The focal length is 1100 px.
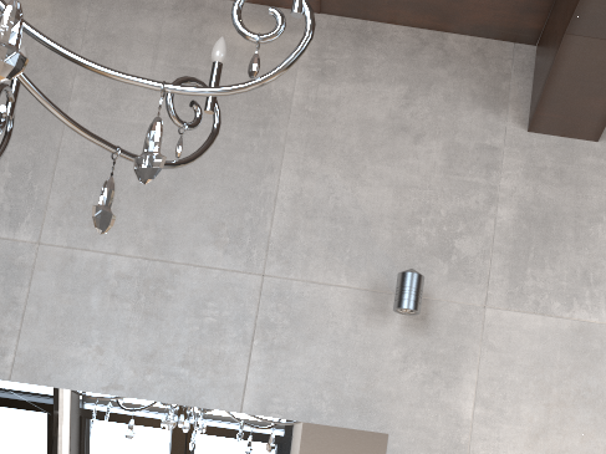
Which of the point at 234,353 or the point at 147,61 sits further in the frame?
the point at 147,61

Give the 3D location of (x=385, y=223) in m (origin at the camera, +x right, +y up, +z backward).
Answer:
(0.32, 0.01, -4.33)

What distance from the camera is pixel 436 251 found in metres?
4.29

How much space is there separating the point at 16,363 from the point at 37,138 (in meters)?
0.90

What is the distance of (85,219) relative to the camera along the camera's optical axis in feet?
14.3

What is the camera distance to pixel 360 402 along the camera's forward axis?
412cm

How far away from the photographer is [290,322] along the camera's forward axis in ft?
13.8

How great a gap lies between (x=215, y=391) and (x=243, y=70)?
51.4 inches

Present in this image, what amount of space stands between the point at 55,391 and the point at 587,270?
6.83 feet

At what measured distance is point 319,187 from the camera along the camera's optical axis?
4380 mm

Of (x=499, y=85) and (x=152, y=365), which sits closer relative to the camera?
(x=152, y=365)

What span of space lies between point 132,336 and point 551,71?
72.7 inches

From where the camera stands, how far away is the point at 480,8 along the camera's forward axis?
434 cm

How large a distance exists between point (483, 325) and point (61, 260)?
1.63 meters

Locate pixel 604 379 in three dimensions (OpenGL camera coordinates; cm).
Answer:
(115, -58, -413)

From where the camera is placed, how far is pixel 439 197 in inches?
172

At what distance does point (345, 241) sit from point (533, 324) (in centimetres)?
80

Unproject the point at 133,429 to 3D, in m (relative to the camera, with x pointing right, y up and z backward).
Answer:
(-0.62, -0.75, -4.10)

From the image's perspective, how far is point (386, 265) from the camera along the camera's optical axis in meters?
4.28

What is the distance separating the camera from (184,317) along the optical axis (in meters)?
4.23

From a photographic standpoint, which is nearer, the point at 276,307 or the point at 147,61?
the point at 276,307
